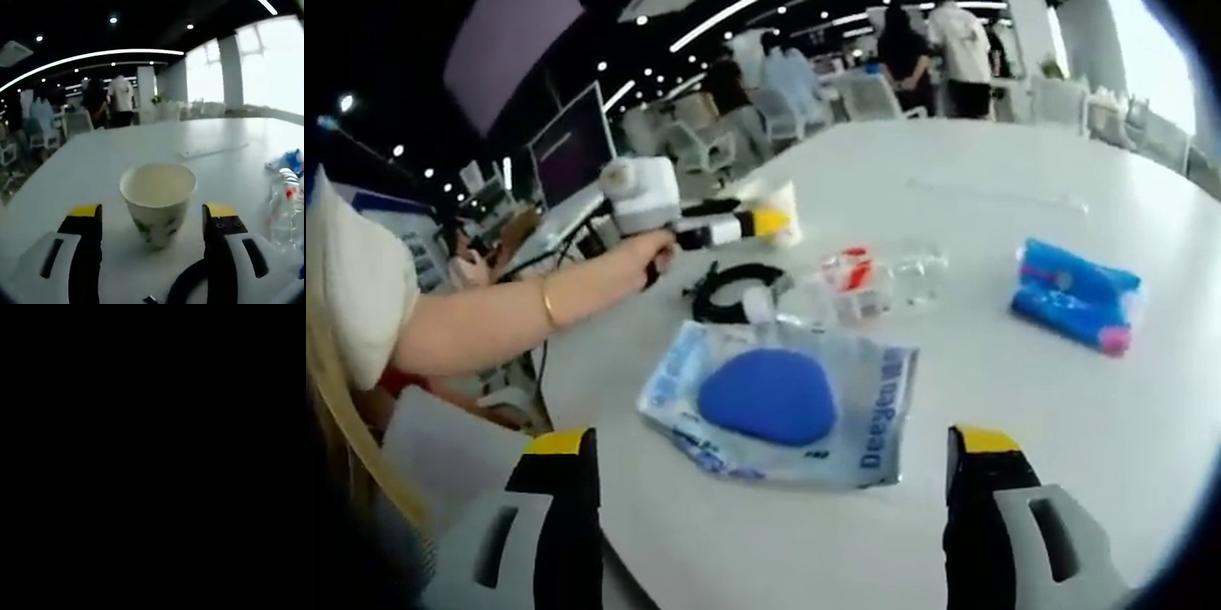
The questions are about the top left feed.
How far back from the lens is the point at x=97, y=117?
Answer: About 208.3 cm.
Estimate the depth separation of the point at x=42, y=141 relative to the thin white strip at x=212, y=150.
Answer: About 123.3 cm.
how far is the white table at x=101, y=171 from the thin white strip at x=212, y=150 in real life
Answer: About 31.3 cm.
In this picture, how far from the camera is the white table at x=101, y=171?
Answer: About 30.5 cm.
Which of the point at x=205, y=147 and the point at x=158, y=173 is the camera farther from?
Answer: The point at x=205, y=147.
What depth does the camera see the point at x=144, y=182 at?
Answer: About 14.0 cm.
The point at x=169, y=159 — depth?
Answer: About 34.3 cm.
